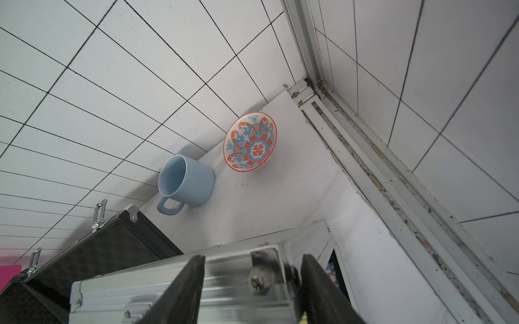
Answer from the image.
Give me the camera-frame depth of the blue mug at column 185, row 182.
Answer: 37.1 cm
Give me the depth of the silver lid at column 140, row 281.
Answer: 12.3 cm
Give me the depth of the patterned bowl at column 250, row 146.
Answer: 40.6 cm
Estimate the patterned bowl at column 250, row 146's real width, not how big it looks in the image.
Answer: 10.3 cm
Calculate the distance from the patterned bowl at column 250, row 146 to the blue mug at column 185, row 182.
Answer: 15.6 cm
